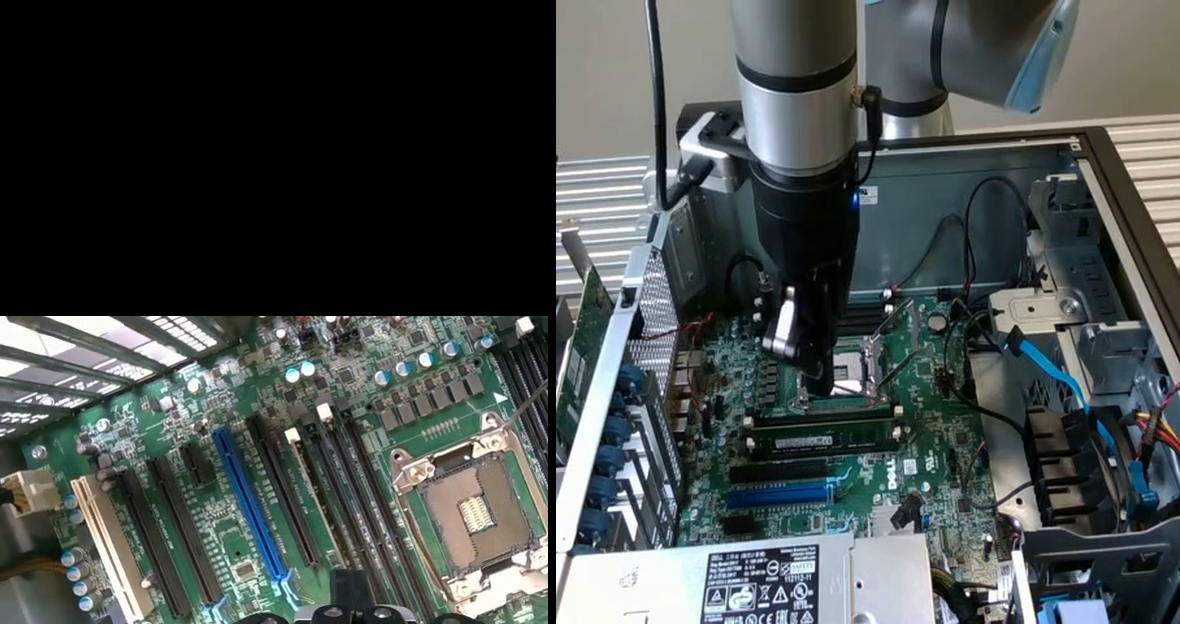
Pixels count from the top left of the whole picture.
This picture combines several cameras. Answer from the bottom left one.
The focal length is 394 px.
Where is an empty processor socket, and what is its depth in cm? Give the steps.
Location: (477, 517)
Edge pixels: (457, 467), (495, 562)
Span in pixels = √((495 - 457)² + (562 - 467)²) = 102 px
Real span ≈ 5.8 cm
Distance from the camera = focal length × real span / span in pixels = 394 × 5.8 / 102 = 22.4 cm
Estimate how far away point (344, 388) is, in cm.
22.6
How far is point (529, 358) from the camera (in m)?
0.219
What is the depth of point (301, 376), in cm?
22.5
